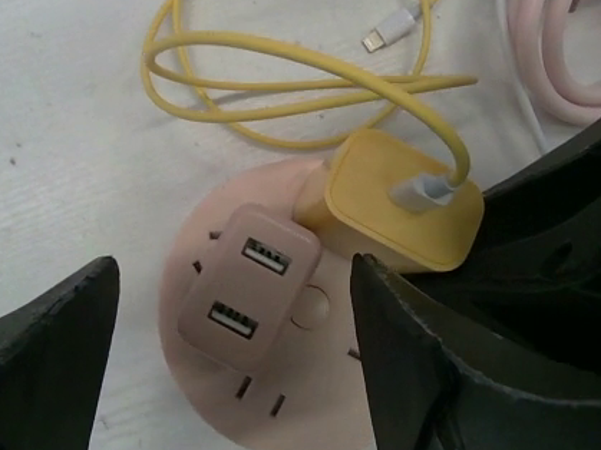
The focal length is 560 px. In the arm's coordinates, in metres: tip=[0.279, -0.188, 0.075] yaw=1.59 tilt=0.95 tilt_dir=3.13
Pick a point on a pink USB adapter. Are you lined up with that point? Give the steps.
Pink USB adapter: at (244, 290)
Going straight down, the gripper lands at: (236, 264)
Error right in the picture ≈ 0.002 m
Error up in the picture ≈ -0.007 m
Picture right, in the arm's axes = (cos(yaw), sin(yaw)) = (cos(1.59), sin(1.59)) = (-0.019, 1.000)
Picture up, in the arm's axes = (-sin(yaw), cos(yaw)) = (-1.000, -0.019)
Move = error right * picture right + error up * picture up = 0.002 * (-0.019, 1.000) + (-0.007) * (-1.000, -0.019) = (0.007, 0.002) m
New position = tip + move = (0.279, -0.188) + (0.007, 0.002) = (0.286, -0.186) m
Distance to move = sqrt(0.007^2 + 0.002^2) = 0.007 m
Lined up (within 0.02 m)? 0.007 < 0.02, so yes
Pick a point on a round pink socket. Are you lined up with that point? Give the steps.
Round pink socket: at (273, 426)
Going straight down, the gripper lands at: (236, 264)
Error right in the picture ≈ 0.013 m
Error up in the picture ≈ -0.057 m
Picture right, in the arm's axes = (cos(yaw), sin(yaw)) = (cos(1.59), sin(1.59)) = (-0.019, 1.000)
Picture up, in the arm's axes = (-sin(yaw), cos(yaw)) = (-1.000, -0.019)
Move = error right * picture right + error up * picture up = 0.013 * (-0.019, 1.000) + (-0.057) * (-1.000, -0.019) = (0.057, 0.014) m
New position = tip + move = (0.279, -0.188) + (0.057, 0.014) = (0.336, -0.174) m
Distance to move = sqrt(0.057^2 + 0.014^2) = 0.059 m
Lined up (within 0.02 m)? 0.059 >= 0.02, so no
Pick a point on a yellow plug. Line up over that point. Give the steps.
Yellow plug: at (402, 204)
Going straight down, the gripper lands at: (236, 264)
Error right in the picture ≈ 0.041 m
Error up in the picture ≈ 0.015 m
Picture right, in the arm's axes = (cos(yaw), sin(yaw)) = (cos(1.59), sin(1.59)) = (-0.019, 1.000)
Picture up, in the arm's axes = (-sin(yaw), cos(yaw)) = (-1.000, -0.019)
Move = error right * picture right + error up * picture up = 0.041 * (-0.019, 1.000) + 0.015 * (-1.000, -0.019) = (-0.016, 0.041) m
New position = tip + move = (0.279, -0.188) + (-0.016, 0.041) = (0.263, -0.147) m
Distance to move = sqrt((-0.016)^2 + 0.041^2) = 0.044 m
Lined up before the move (within 0.02 m)? 0.044 >= 0.02, so no
